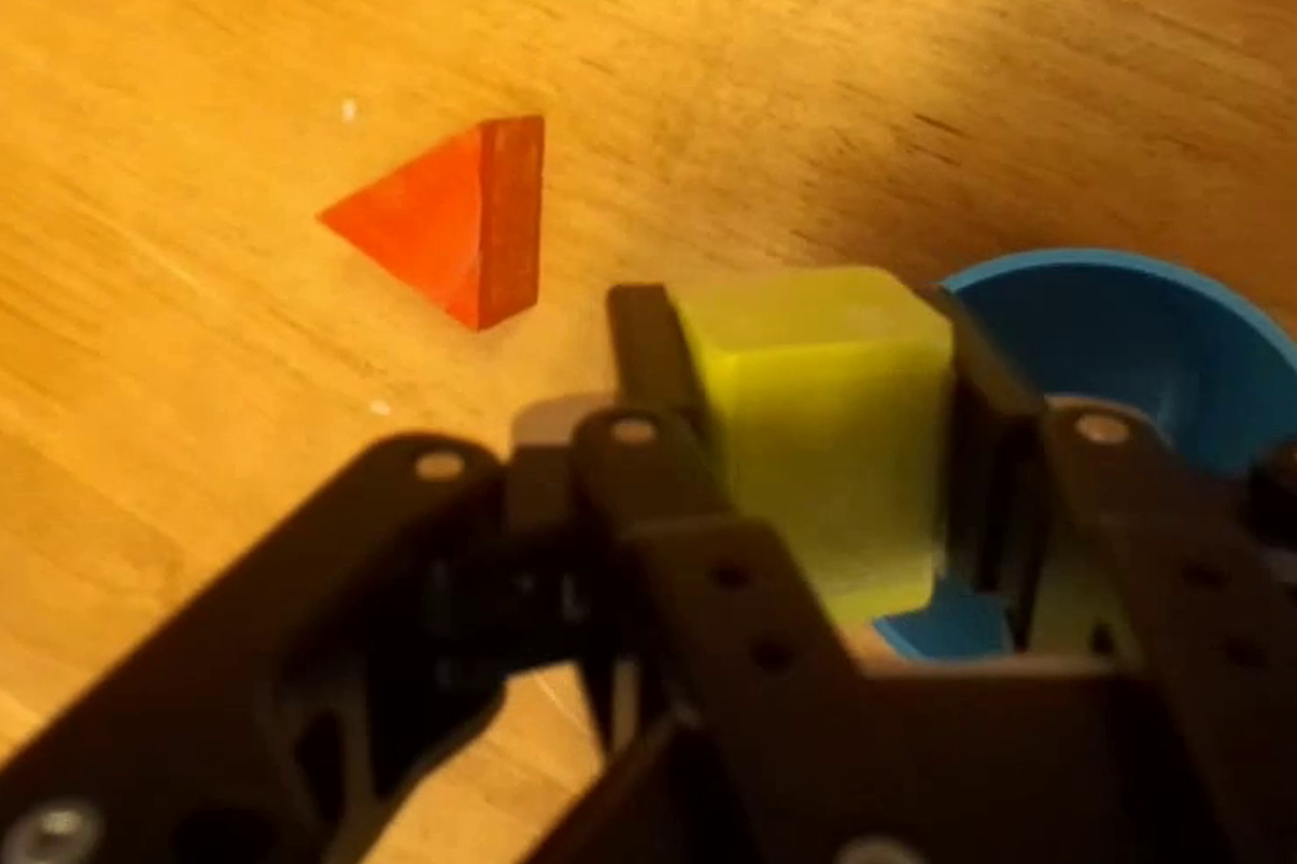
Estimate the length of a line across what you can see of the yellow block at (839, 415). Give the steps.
True span: about 4.3 cm
Edge pixels: (800, 270), (894, 613)
Apparent span = sqrt((894 - 800)^2 + (613 - 270)^2) = 356 px
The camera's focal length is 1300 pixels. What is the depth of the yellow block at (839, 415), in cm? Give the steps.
Distance from the camera = focal length * true span / apparent span = 1300 * 4.3 / 356 = 15.7 cm
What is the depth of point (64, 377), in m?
0.38
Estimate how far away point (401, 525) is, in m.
0.11
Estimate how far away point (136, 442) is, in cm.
37.0
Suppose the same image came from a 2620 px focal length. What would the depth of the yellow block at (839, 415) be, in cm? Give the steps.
Distance from the camera = focal length * true span / apparent span = 2620 * 4.3 / 356 = 31.6 cm
